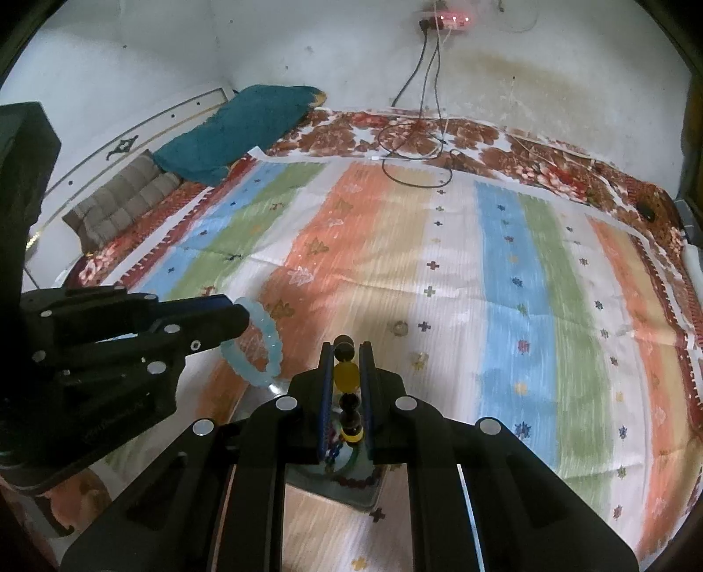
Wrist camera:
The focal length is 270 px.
Estimate how far from the lens the spot at pixel 513,92 is. Measure in mm. -> 598
From the camera, how far is the spot at pixel 357,206 (mm)? -> 507
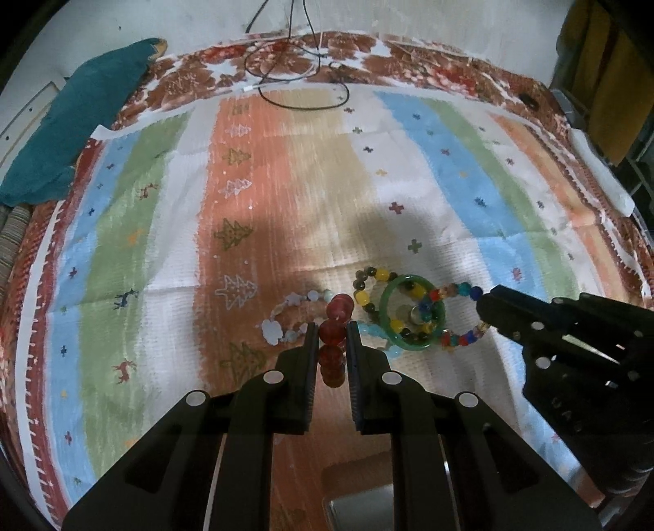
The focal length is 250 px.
Estimate how far from the lens the spot at pixel 135,334 is. Measure in mm. -> 187
From the camera, how far is the spot at pixel 131,264 (mm)? -> 220
